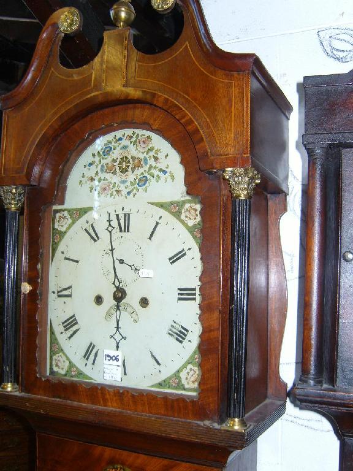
Q1. the painted clock dial at (x=126, y=268) how wide
Use m. Number only.
A1. 0.28

Q2. From the camera, how far is the ebonised column at (x=239, y=290) in m? Number only.
A2. 1.49

Q3. real length of the painted clock dial at (x=126, y=268) in m? Number only.
A3. 0.48

Q4. So how far away from us is the minute hand at (x=111, y=250) in this picture in m? Number only.
A4. 1.62

